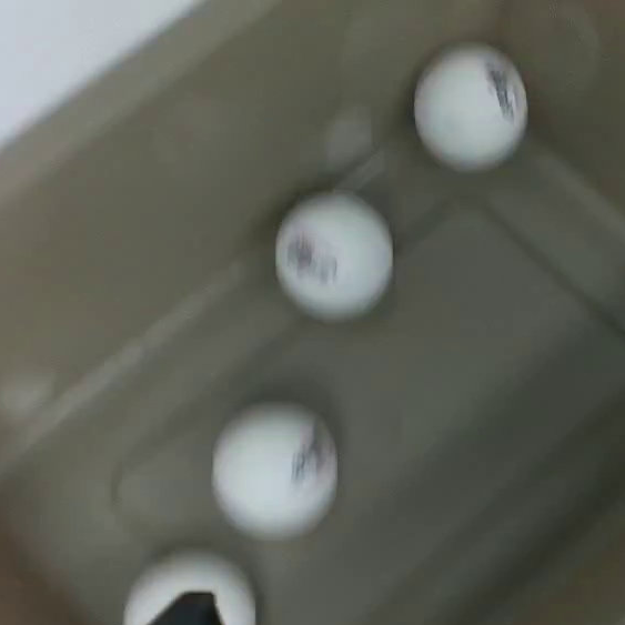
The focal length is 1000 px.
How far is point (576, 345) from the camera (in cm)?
36.1
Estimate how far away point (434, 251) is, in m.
0.37
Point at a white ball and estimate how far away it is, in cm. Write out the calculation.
Position in the image: (471, 96)
Edge pixels: (463, 46), (478, 170)
Size in the image = √((478 - 463)² + (170 - 46)²) = 125 px
Real size ≈ 4.2 cm
Distance from the camera = focal length × real size / size in the image = 1000 × 4.2 / 125 = 33.6 cm
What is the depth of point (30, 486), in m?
0.35
